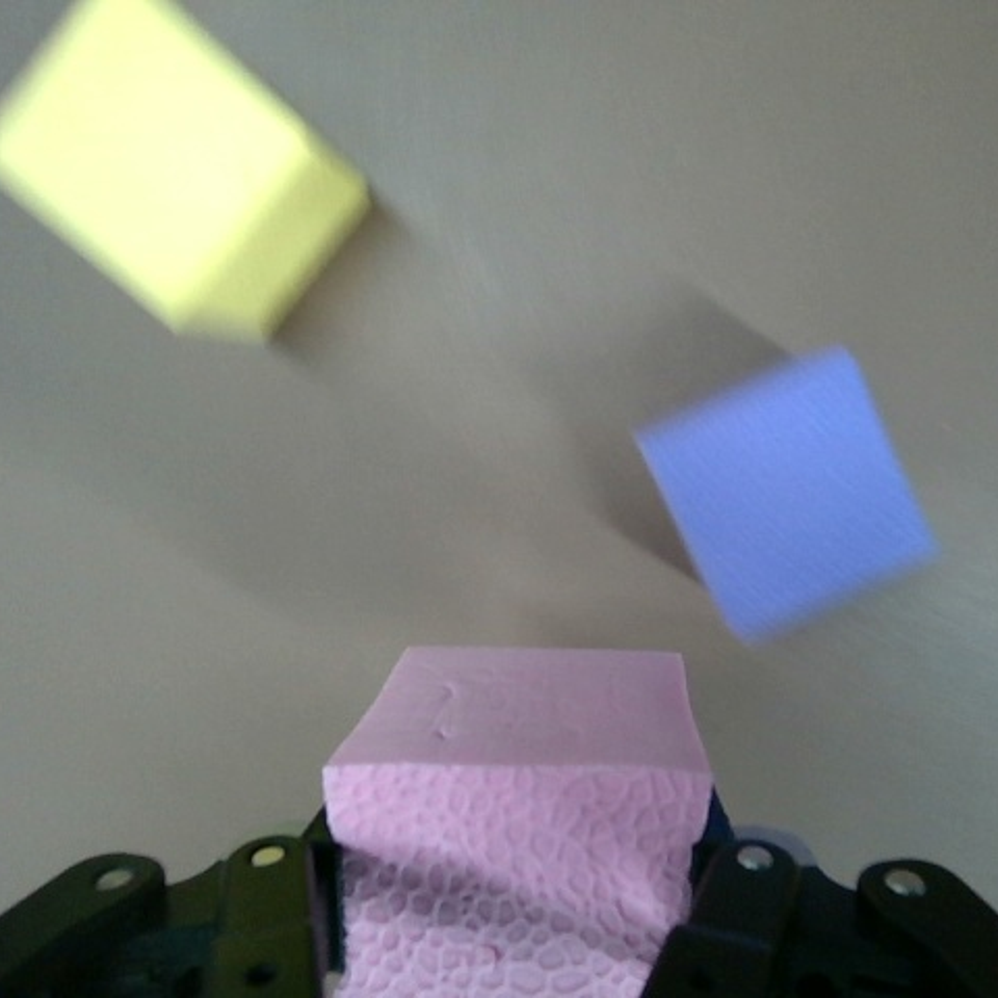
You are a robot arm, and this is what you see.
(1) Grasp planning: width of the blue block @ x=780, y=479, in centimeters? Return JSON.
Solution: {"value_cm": 6.0}
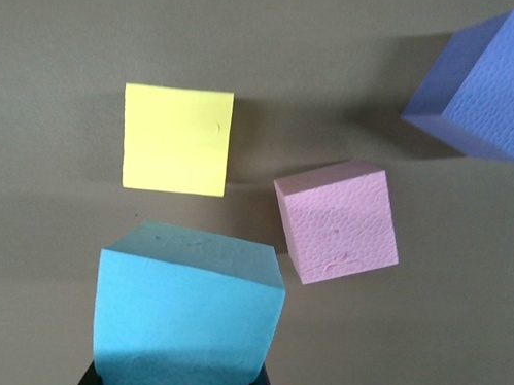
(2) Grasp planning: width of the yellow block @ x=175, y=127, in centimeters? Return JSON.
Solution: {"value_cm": 6.0}
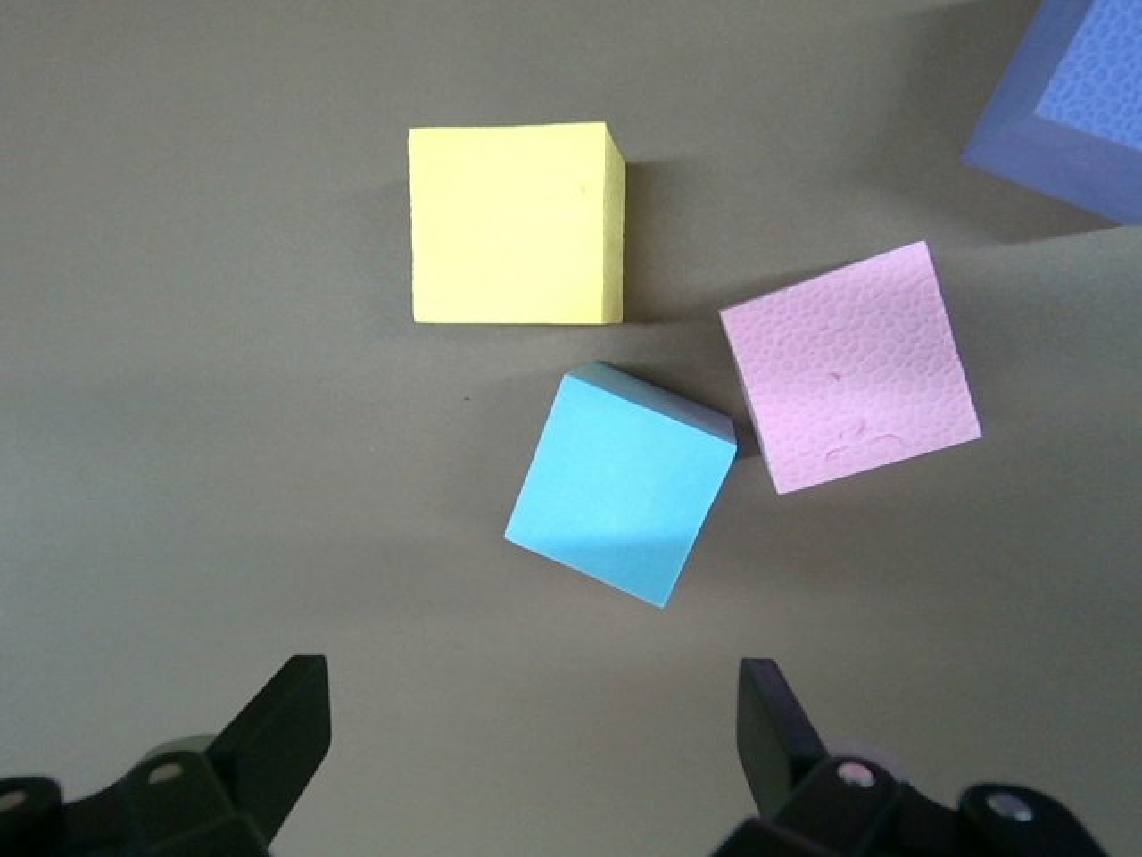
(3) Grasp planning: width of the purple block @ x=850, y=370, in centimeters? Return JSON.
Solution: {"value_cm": 5.9}
